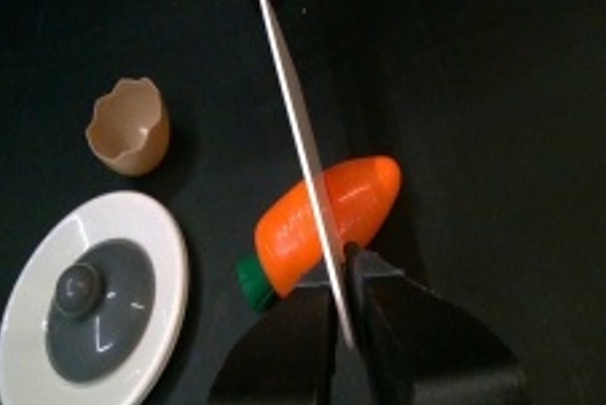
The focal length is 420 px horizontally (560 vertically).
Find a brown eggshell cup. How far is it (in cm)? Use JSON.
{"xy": [132, 119], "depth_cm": 25.9}
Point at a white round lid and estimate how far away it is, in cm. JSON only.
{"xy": [100, 312], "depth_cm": 20.3}
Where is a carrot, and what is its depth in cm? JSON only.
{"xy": [290, 240], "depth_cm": 18.1}
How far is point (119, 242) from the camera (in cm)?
22.7
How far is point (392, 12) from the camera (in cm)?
27.4
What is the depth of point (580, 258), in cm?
19.2
